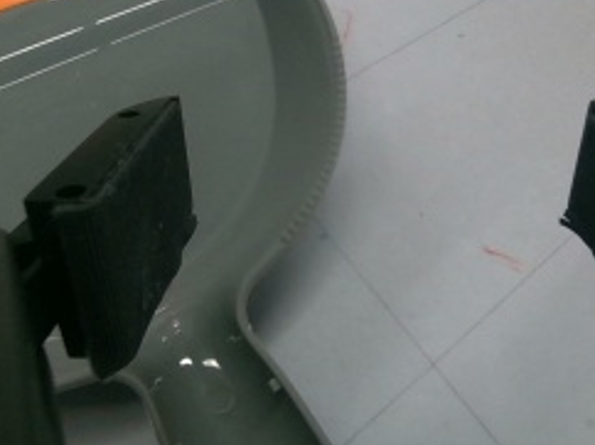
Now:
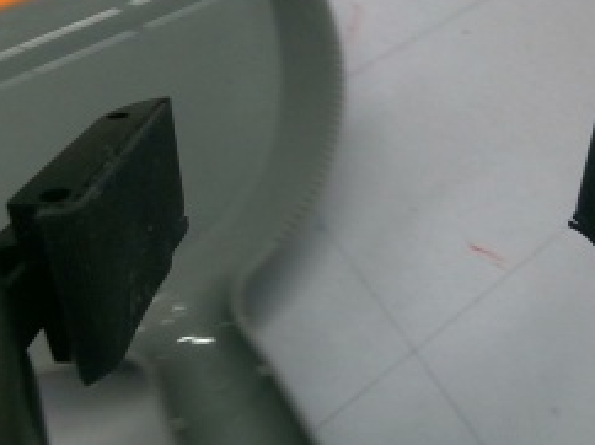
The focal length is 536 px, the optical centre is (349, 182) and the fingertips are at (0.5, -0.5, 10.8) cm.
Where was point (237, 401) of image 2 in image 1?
[244, 423]
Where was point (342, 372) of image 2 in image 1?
[358, 391]
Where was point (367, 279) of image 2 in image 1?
[377, 288]
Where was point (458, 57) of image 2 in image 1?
[455, 60]
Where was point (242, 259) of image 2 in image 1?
[244, 269]
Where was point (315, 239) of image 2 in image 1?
[319, 248]
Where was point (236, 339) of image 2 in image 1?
[243, 355]
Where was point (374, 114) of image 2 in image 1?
[375, 117]
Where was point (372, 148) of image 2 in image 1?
[375, 151]
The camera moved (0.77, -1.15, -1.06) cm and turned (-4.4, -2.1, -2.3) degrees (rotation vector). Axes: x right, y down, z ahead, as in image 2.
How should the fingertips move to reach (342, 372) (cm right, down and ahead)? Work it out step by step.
Same point in image 1: (358, 391)
Lens distortion: small
Corrected for the turn = (358, 391) rotated by (4.4, 2.1, 2.3) degrees = (370, 346)
Shift in x = 370 − 342 = 28 px
Pixels from centre = 370 − 349 = 21 px
Depth = (focal length × move right − pixels from centre × move ahead) / shift = (536 × 0.77 − 21 × (-1.06)) / 28 = (412.72 − (-22.26)) / 28 = 434.98 / 28 = 15.5 cm
Right of the camera = (x − centre x) × depth / focal length = (342 − 349) × 15.5 / 536 = -0.2 cm
Down from the camera = (y − centre y) × depth / focal length = (372 − 182) × 15.5 / 536 = 5.5 cm
Offset = (right, down, depth) − fingertips = (-0.2, 5.5, 15.5) − (0.5, -0.5, 10.8) = (-0.7, 6.0, 4.7) cm
Would closing now pinch that exact spot? no
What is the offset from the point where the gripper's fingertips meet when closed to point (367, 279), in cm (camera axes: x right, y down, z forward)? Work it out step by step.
Same point in image 1: (377, 288)
Lens distortion: small
Corrected for the turn = (377, 288) rotated by (4.4, 2.1, 2.3) degrees = (393, 247)
Shift in y = 247 − 279 = -32 px
Pixels from centre = 247 − 182 = 65 px
Depth = (focal length × move down − pixels from centre × move ahead) / shift = (536 × (-1.15) − 65 × (-1.06)) / (-32) = (-616.4 − (-68.9)) / (-32) = -547.5 / (-32) = 17.1 cm
Right of the camera = (x − centre x) × depth / focal length = (367 − 349) × 17.1 / 536 = 0.6 cm
Down from the camera = (y − centre y) × depth / focal length = (279 − 182) × 17.1 / 536 = 3.1 cm
Offset = (right, down, depth) − fingertips = (0.6, 3.1, 17.1) − (0.5, -0.5, 10.8) = (0.1, 3.6, 6.3) cm
Would closing now pinch that exact spot? no
